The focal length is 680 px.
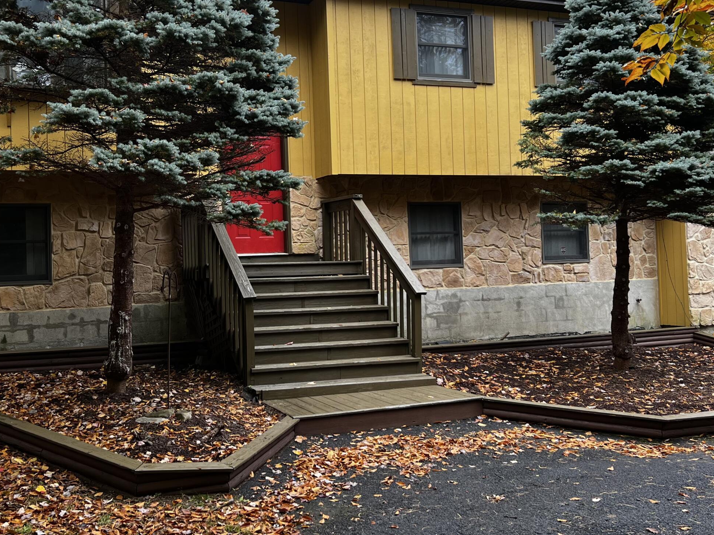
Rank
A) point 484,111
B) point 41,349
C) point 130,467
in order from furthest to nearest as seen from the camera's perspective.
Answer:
point 484,111
point 41,349
point 130,467

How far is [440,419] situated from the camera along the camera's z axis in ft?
22.2

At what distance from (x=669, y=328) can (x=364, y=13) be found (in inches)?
273

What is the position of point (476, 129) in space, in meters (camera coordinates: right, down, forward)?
(1.76, -2.06, 10.03)

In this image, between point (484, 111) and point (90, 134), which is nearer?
point (90, 134)

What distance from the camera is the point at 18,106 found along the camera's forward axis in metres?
7.72

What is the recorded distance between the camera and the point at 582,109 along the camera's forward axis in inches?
330

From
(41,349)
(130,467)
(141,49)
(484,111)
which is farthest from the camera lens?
(484,111)

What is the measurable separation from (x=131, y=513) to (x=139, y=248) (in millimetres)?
5263

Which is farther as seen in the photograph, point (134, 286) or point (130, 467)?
point (134, 286)

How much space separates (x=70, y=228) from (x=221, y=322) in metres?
2.58

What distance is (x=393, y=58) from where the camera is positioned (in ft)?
31.3

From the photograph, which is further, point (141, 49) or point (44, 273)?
point (44, 273)

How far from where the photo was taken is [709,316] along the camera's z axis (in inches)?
449

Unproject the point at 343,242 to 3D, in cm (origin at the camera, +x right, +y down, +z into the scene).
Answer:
(-20, -36, 946)

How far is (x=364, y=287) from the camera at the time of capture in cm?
866

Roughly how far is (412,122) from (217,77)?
169 inches

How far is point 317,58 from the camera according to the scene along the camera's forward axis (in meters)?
9.55

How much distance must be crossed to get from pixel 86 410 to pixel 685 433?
5446mm

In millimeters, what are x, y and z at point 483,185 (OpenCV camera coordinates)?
(1965, -1299, 10669)

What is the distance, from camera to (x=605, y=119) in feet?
27.5

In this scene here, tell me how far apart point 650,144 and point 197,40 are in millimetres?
5143

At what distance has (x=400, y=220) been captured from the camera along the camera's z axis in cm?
1021
